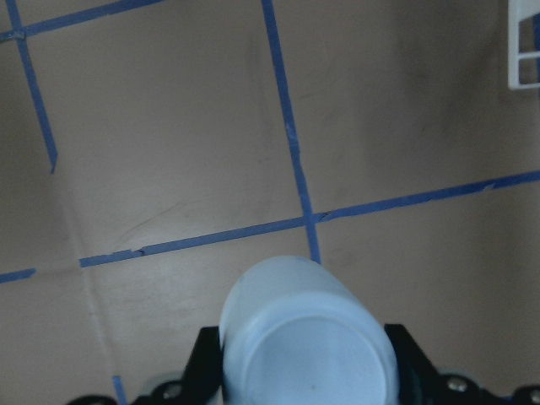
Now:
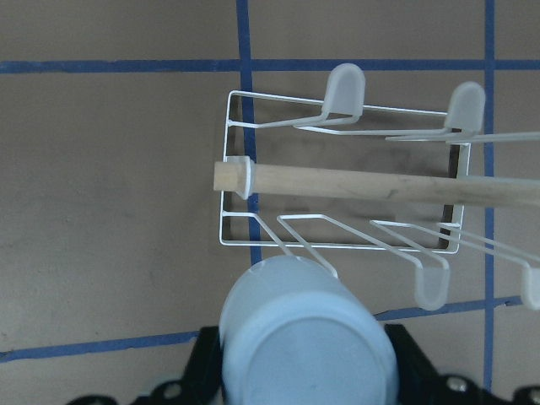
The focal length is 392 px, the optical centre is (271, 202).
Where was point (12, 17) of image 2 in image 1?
out of view
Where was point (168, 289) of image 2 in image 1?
[462, 142]
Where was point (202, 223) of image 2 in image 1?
[491, 72]
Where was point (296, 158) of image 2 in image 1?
out of view
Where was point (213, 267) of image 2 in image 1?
[504, 115]
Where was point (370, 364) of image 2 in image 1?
moved
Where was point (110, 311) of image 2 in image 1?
[411, 168]
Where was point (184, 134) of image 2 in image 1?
out of view
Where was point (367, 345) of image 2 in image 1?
moved
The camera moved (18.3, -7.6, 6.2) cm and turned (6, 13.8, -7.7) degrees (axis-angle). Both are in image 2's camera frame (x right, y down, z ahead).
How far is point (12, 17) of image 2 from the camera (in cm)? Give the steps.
Same point in image 1: out of view, so can't triangulate
Depth ~ 30.7 cm
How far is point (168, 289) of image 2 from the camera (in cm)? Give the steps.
Same point in image 1: (462, 142)
Lens distortion: small
With the camera's turn undone = (462, 142) rotated by (-6, -13.8, 7.7) degrees = (358, 204)
Disparity in x = 358 - 168 = 190 px
Pixels from centre = 358 - 271 = 87 px
Depth = (focal length * move right - pixels from centre * move ahead) / disparity = (392 * 18.3 - 87 * 6.2) / 190 = (7173.6 - 539.4) / 190 = 6634.2 / 190 = 34.9 cm
